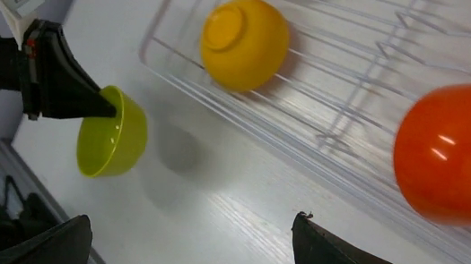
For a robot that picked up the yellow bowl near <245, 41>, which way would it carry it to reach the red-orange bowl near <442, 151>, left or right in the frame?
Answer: right
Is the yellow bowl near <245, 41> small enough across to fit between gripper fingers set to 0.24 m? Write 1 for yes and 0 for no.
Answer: 1
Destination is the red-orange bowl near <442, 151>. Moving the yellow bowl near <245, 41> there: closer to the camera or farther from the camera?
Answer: closer
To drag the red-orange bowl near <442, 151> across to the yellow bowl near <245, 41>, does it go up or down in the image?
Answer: up
